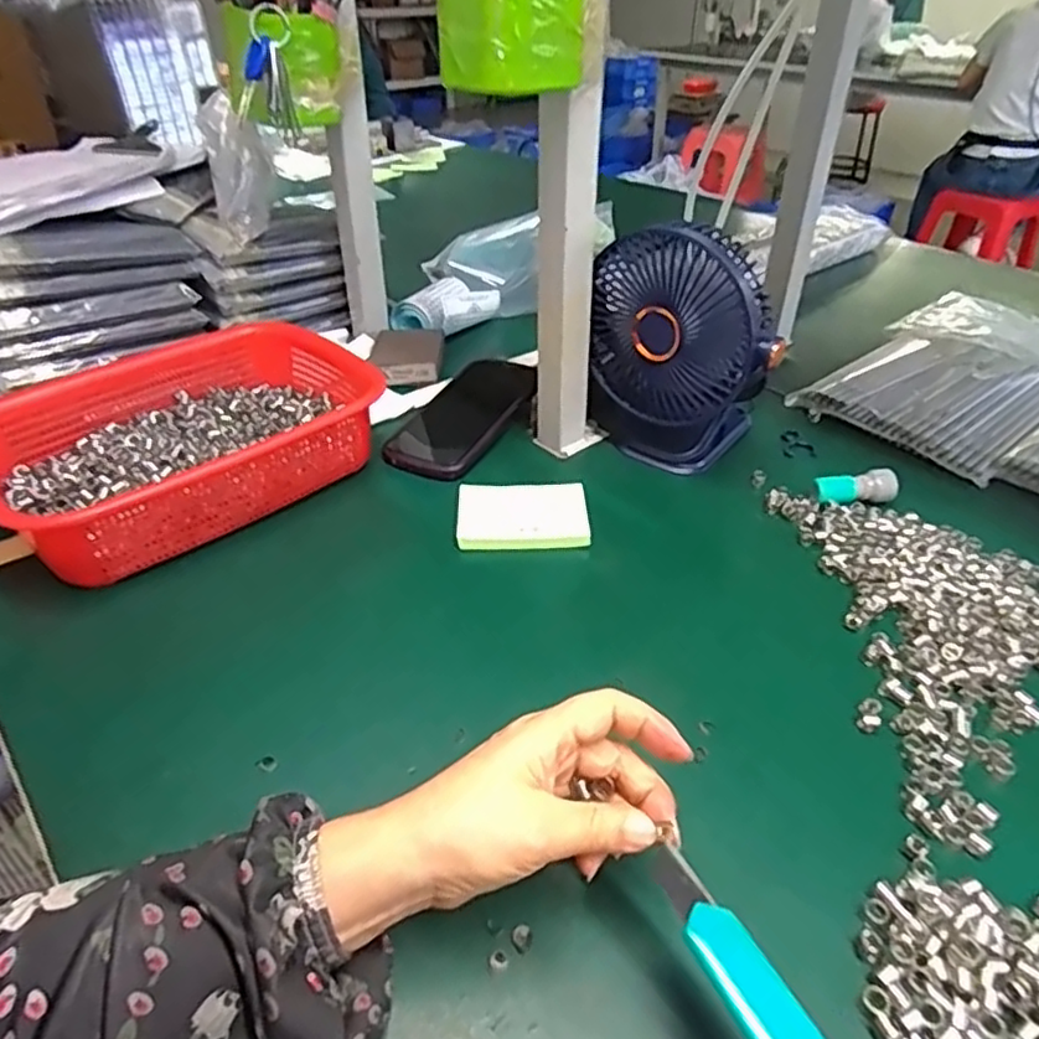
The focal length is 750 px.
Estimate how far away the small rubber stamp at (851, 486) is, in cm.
57.5
